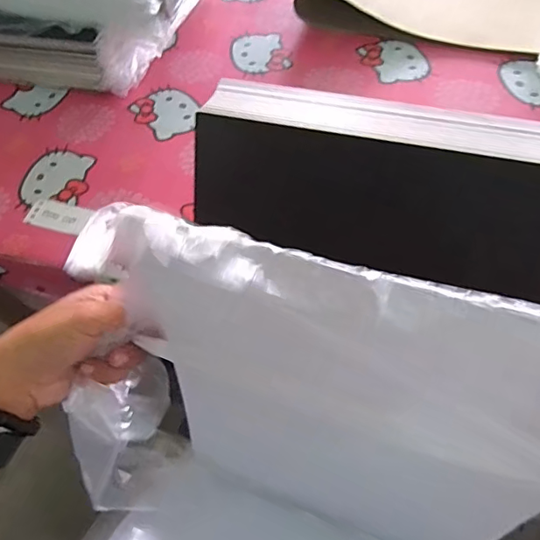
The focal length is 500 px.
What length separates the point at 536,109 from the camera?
53.9 centimetres

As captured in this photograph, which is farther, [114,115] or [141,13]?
[114,115]

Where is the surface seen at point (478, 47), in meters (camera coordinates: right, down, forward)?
(0.248, -0.269, 0.596)

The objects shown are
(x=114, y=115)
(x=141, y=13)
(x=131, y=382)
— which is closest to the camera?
(x=131, y=382)

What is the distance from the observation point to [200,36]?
2.068 feet

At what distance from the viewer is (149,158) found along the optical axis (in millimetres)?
526

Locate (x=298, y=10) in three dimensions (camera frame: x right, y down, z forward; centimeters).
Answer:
(3.6, -32.9, 60.3)

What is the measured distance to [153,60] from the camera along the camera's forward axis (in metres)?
0.587

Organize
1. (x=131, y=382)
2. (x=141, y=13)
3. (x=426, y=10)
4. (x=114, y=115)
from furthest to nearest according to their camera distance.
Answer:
(x=426, y=10), (x=114, y=115), (x=141, y=13), (x=131, y=382)

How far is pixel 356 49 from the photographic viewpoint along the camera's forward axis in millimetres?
596

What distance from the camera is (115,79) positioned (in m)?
0.548

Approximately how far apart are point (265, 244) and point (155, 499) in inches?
11.49

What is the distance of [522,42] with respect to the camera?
0.593 m

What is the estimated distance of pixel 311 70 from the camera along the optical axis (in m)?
0.582

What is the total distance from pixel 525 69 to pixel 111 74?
47.1 centimetres

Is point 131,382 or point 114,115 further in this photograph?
point 114,115

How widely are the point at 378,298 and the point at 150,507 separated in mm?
295

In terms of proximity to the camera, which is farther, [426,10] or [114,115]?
[426,10]

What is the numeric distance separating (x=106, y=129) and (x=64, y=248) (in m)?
0.147

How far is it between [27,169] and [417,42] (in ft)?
1.585

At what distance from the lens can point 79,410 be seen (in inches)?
13.15

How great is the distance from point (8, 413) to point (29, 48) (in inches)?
17.43

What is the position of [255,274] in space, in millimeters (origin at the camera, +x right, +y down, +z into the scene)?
(-6, 1, 197)
